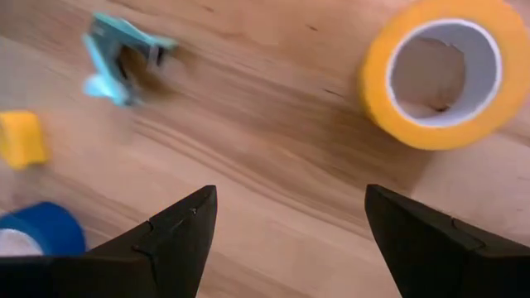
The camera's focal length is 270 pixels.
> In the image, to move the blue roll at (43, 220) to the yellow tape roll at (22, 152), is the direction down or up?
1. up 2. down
1
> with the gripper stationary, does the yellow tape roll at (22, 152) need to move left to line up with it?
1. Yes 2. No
2
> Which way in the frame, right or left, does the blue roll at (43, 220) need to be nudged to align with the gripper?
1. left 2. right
2
